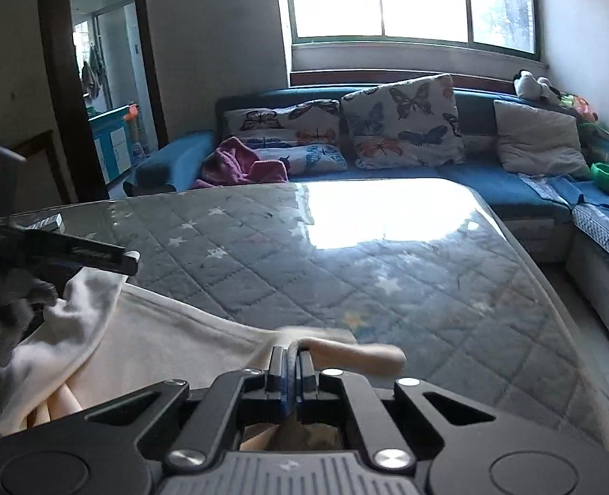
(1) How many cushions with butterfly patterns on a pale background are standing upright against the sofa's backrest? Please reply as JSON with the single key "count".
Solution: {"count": 2}
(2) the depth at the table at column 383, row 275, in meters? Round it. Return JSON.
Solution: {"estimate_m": 0.4}
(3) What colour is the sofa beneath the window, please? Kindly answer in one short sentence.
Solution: The sofa is blue.
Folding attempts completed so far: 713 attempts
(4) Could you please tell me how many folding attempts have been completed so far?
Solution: 713 attempts
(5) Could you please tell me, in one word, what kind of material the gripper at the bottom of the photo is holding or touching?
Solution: Fabric
